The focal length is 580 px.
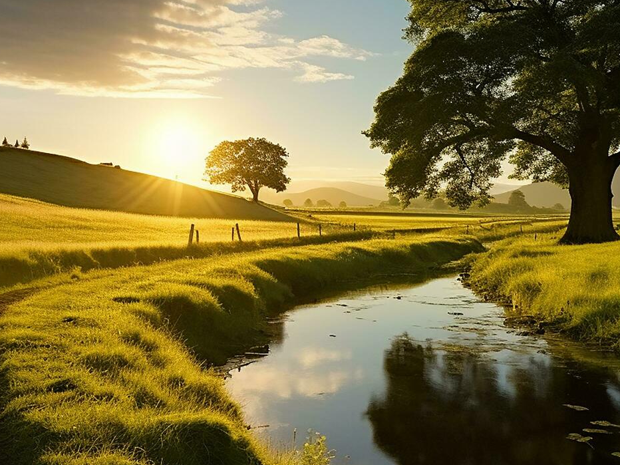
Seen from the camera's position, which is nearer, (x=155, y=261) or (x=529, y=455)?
(x=529, y=455)

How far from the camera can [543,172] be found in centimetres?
3731

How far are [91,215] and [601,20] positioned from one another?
42.9 meters

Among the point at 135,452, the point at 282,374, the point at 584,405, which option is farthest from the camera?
the point at 282,374

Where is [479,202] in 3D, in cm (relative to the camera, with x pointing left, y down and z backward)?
(-1073, -188, -3529)

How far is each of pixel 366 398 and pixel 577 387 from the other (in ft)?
16.3

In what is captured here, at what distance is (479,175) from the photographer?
34.2 metres

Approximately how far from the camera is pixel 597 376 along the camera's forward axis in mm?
13495

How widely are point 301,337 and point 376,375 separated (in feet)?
16.7

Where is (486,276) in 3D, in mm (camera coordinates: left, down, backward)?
(-9487, 2358, -29966)

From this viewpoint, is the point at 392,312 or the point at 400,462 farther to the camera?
the point at 392,312

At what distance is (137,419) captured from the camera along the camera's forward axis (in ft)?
29.2

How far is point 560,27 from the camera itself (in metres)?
30.8

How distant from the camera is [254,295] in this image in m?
23.0

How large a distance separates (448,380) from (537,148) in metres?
27.6

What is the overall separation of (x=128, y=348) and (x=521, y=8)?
2937 centimetres

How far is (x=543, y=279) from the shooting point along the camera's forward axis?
23.1 m

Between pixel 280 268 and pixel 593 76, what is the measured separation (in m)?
18.0

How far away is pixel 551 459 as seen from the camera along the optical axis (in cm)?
926

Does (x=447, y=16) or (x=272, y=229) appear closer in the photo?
(x=447, y=16)

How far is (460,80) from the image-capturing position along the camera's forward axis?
98.8ft

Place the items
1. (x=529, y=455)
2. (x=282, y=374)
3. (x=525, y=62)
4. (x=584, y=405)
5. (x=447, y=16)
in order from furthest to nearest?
(x=447, y=16) → (x=525, y=62) → (x=282, y=374) → (x=584, y=405) → (x=529, y=455)

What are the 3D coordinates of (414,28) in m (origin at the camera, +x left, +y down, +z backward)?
(-6.73, -13.05, -36.56)
